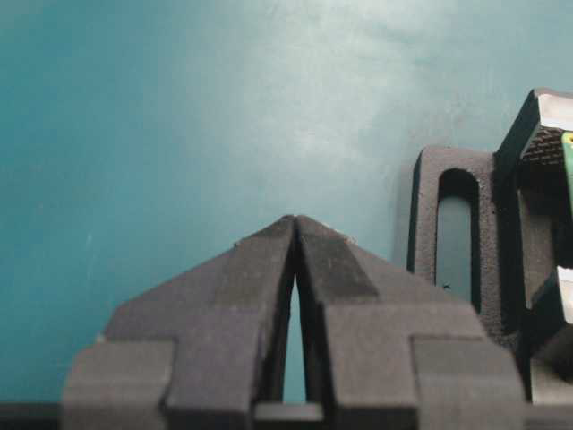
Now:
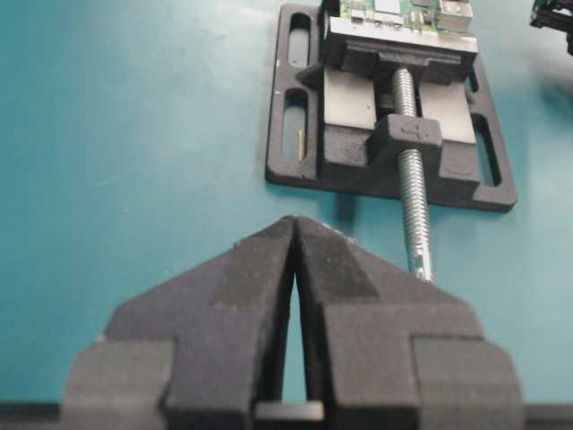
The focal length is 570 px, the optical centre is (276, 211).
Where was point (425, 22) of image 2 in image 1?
out of view
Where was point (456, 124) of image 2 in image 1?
out of view
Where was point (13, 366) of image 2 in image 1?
out of view
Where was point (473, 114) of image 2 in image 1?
out of view
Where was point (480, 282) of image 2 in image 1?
out of view
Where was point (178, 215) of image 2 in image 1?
out of view
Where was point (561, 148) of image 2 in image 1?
out of view
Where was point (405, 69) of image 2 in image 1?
out of view
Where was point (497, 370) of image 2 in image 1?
on the gripper
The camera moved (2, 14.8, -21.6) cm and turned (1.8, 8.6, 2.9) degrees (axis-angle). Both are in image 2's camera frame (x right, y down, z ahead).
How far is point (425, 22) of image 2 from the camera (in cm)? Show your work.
In image 1: out of view, so can't triangulate
Estimated depth ≈ 39.3 cm
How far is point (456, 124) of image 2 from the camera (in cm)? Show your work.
In image 1: out of view, so can't triangulate
Estimated depth ≈ 37.2 cm
